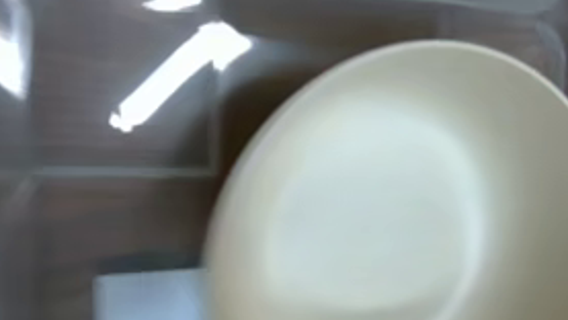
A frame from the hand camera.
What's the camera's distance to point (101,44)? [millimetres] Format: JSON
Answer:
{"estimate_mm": 268}
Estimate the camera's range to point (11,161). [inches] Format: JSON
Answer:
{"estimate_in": 10.4}
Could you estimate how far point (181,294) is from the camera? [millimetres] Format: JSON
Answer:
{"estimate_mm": 285}
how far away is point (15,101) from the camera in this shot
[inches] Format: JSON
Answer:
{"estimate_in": 10.4}
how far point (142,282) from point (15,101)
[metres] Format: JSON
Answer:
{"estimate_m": 0.085}
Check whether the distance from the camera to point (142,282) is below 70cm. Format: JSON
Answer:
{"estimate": true}
